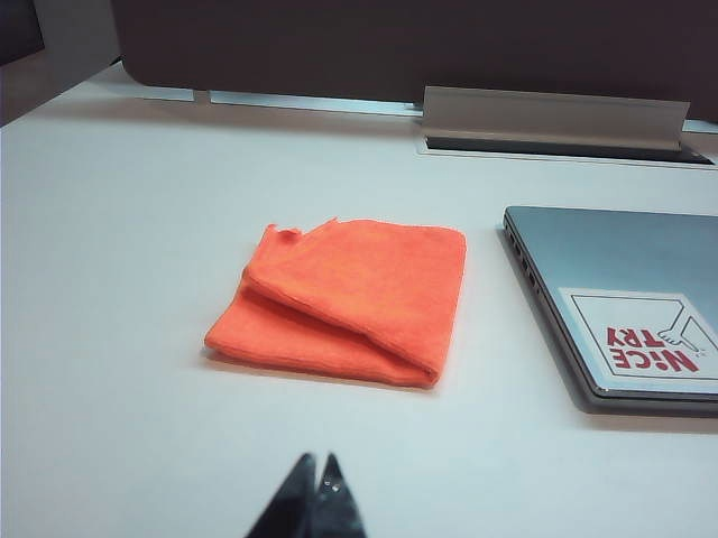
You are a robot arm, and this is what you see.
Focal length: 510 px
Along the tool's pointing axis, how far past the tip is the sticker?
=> 7.8 inches.
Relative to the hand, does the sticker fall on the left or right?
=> Right.
